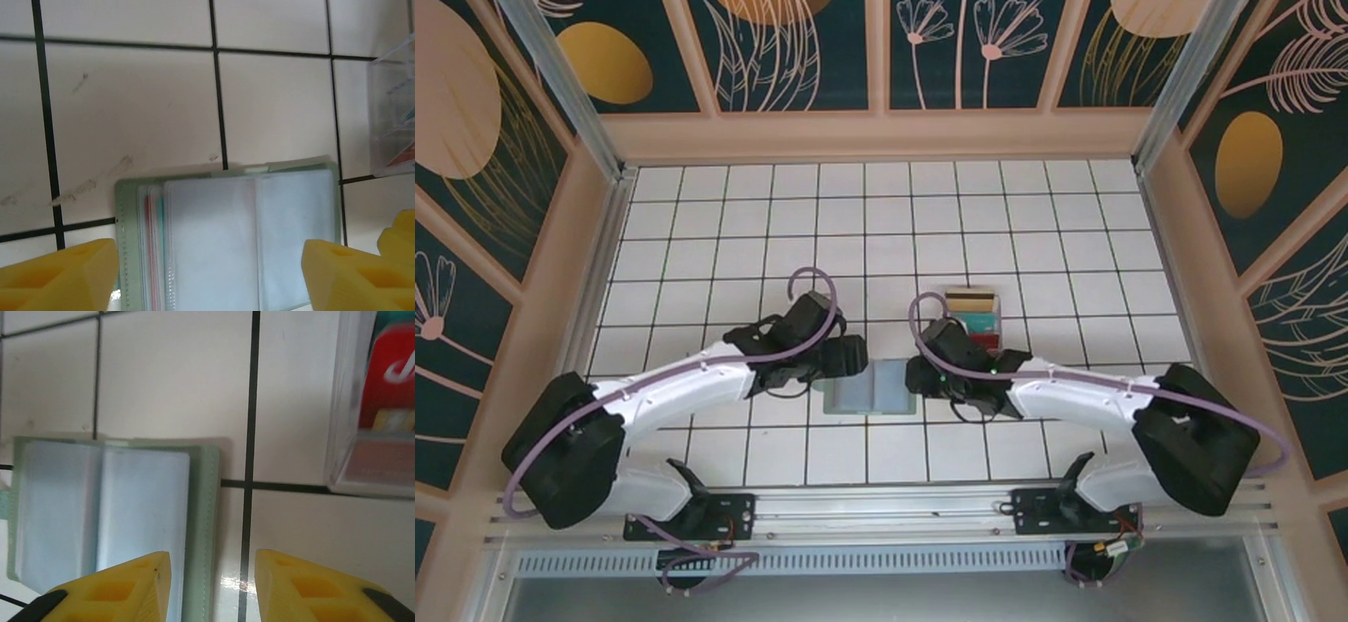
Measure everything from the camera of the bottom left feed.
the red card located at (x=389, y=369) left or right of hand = right
